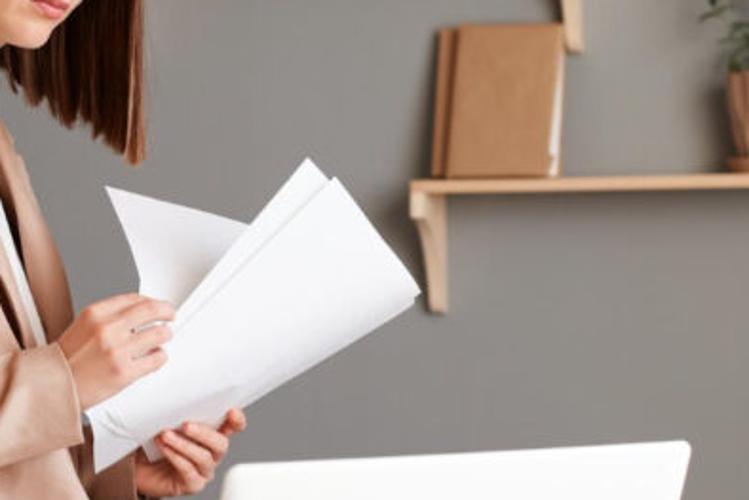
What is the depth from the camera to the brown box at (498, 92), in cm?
330.3
